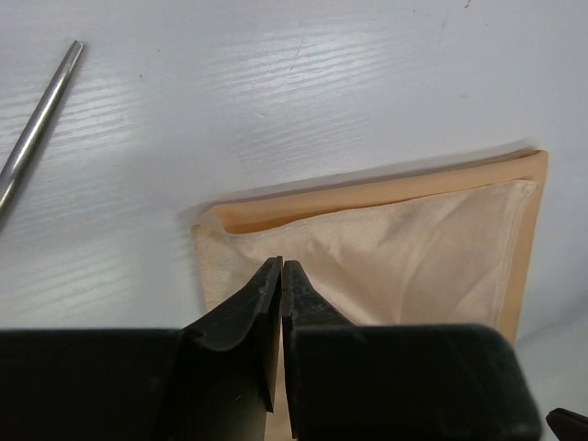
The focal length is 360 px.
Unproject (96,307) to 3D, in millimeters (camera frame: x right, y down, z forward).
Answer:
(-107, 44, 191)

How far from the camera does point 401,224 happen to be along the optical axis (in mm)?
240

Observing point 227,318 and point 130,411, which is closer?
point 130,411

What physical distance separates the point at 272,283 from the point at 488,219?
215mm

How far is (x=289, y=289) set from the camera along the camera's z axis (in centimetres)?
10.5

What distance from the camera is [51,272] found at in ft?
0.582

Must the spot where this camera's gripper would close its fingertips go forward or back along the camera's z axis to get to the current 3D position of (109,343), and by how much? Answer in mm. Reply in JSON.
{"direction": "back", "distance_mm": 116}

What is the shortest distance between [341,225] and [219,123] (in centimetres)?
9.5

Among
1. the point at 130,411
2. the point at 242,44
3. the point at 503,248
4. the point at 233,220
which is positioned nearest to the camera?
the point at 130,411

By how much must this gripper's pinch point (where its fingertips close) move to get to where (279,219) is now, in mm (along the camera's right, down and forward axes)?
(-4, -20, 53)

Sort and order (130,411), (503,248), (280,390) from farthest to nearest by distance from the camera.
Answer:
(503,248), (280,390), (130,411)

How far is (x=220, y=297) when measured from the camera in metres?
0.214

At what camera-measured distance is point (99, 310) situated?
192mm

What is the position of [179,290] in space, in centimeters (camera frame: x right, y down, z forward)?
(-6.6, 3.7, 20.4)

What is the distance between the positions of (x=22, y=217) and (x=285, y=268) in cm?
13.0

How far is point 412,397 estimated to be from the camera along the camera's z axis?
0.099ft

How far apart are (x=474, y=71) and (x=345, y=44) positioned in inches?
3.56

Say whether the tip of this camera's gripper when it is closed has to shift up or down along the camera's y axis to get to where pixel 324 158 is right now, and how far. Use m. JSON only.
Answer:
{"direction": "up", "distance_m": 0.055}

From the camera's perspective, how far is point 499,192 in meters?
0.256

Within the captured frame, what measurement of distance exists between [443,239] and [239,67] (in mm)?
180

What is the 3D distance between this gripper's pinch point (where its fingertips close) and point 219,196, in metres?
0.065

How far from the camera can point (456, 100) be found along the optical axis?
0.224m

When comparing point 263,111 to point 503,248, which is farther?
point 503,248

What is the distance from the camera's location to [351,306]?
0.816 ft

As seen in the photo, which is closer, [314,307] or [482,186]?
[314,307]

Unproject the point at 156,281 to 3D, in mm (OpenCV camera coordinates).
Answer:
(-77, 31, 197)

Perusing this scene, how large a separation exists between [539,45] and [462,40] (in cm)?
6.3
